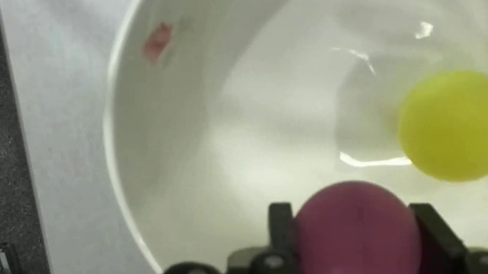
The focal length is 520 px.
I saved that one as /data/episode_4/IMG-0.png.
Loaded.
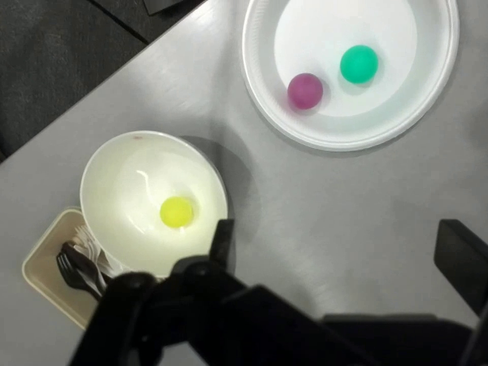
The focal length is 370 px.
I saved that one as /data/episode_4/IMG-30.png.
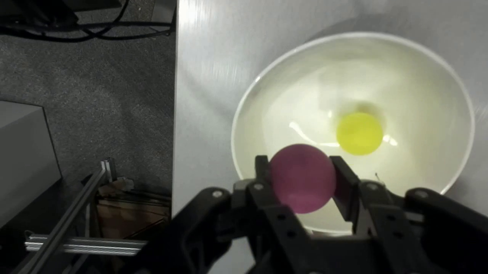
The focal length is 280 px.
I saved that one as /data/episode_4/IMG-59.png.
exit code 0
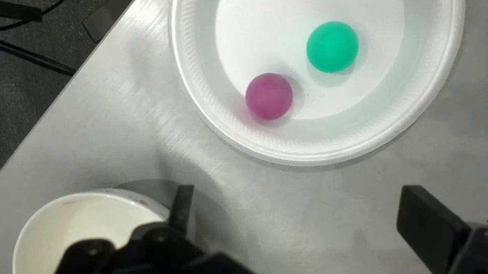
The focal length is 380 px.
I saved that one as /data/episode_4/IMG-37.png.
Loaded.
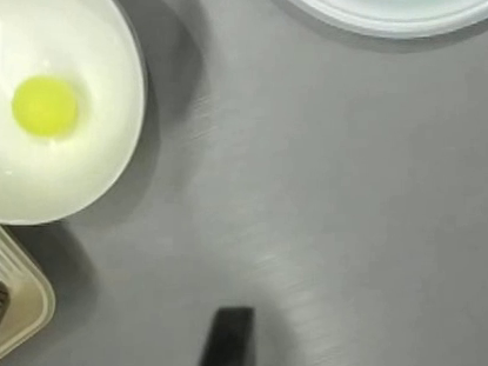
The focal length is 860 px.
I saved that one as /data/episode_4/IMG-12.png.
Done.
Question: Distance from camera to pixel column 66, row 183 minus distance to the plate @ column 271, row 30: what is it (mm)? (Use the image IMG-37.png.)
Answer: ~58 millimeters

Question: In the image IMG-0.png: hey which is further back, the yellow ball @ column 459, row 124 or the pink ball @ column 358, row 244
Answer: the yellow ball

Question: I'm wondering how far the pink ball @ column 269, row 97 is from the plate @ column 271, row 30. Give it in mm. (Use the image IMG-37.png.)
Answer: ~61 millimeters

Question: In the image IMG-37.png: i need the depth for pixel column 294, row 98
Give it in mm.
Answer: ~342 millimeters

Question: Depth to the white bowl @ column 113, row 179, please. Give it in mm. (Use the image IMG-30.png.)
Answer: ~469 millimeters

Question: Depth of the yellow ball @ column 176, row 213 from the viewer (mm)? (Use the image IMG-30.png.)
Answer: ~469 millimeters

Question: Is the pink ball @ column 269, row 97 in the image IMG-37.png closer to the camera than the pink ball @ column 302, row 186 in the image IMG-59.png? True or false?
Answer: false

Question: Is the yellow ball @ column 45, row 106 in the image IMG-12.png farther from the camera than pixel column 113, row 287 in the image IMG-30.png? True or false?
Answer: true

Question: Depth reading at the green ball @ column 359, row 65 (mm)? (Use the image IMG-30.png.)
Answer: ~384 millimeters

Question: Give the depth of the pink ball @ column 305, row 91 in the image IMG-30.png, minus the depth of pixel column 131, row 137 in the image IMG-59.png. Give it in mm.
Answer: -882 millimeters

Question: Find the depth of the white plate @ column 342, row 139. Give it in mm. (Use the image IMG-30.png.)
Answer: ~425 millimeters

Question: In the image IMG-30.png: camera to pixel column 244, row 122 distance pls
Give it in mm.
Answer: ~460 millimeters

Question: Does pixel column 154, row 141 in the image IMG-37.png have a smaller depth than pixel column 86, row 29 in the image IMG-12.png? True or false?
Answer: true

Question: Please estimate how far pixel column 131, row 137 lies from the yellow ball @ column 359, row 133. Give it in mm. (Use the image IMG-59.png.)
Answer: ~1211 millimeters

